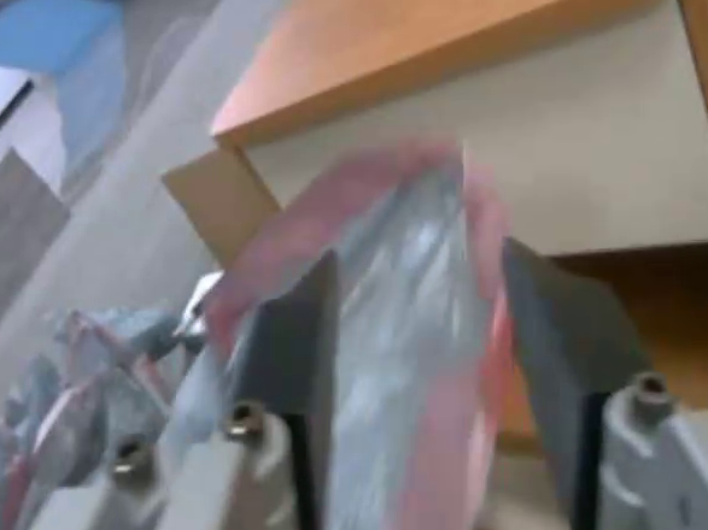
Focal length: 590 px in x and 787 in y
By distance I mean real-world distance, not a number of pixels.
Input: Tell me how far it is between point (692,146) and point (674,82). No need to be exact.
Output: Close to 0.04m.
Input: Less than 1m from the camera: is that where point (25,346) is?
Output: No.
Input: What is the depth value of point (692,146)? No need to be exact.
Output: Point (692,146) sits about 0.33m away.
